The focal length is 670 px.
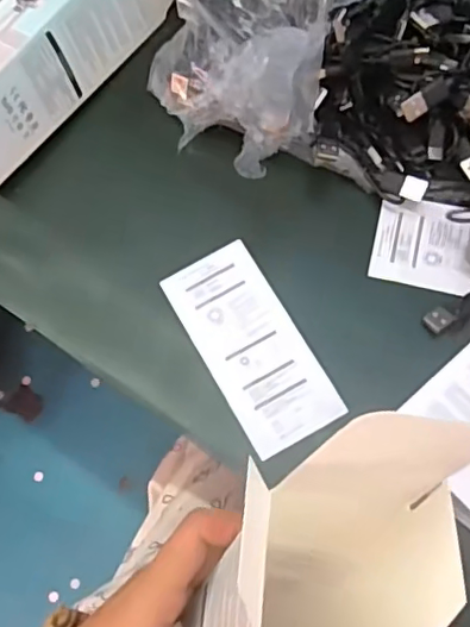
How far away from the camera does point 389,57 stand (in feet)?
1.244

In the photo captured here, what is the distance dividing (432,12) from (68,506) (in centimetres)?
94.6

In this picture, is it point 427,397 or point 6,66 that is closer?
point 427,397

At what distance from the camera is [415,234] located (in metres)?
0.406

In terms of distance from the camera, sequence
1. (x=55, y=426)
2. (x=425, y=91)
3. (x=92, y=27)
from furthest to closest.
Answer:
(x=55, y=426) > (x=92, y=27) > (x=425, y=91)

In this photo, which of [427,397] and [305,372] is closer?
[427,397]

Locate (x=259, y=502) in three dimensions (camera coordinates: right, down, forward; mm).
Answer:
(8, 64, 228)

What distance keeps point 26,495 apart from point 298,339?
2.779 ft

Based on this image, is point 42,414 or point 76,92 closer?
point 76,92

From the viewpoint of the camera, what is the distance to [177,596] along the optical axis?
0.290 m

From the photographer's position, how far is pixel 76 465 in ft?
3.603

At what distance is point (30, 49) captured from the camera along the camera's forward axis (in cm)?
38.7

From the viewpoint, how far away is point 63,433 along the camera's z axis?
1110 mm

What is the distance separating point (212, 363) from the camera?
1.248 ft

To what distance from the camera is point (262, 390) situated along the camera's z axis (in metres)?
0.376

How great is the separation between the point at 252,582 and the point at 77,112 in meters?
0.324

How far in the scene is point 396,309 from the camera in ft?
1.342

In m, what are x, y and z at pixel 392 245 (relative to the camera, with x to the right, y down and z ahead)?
(0.092, -0.040, 0.404)

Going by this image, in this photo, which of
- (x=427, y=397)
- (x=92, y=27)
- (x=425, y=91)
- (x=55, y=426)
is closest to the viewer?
(x=427, y=397)

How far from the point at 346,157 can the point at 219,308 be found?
0.386 ft

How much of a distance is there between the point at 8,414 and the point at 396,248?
2.918 feet

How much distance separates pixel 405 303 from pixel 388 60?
5.46 inches

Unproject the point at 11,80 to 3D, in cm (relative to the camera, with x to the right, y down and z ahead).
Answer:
(-12.9, -13.5, 38.4)
